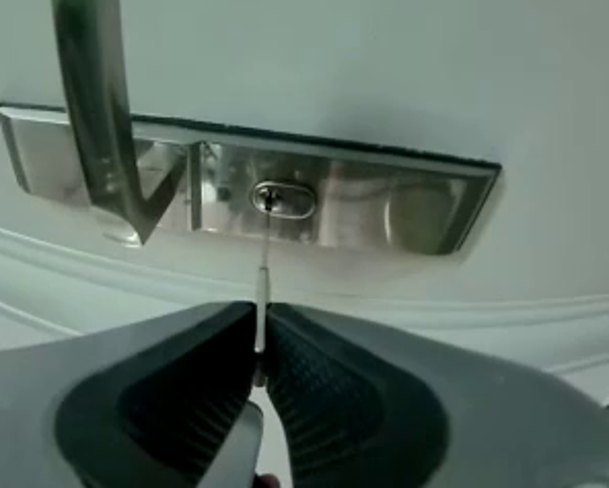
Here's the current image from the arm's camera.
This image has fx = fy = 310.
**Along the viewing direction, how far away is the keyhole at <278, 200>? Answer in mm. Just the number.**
173

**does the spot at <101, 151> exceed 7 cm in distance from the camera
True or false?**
true

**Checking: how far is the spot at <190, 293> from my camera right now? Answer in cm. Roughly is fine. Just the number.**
24

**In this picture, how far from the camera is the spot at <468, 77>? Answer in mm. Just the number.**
132

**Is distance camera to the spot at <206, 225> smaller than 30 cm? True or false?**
true

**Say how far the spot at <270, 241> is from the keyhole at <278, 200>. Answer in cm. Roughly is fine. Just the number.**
4

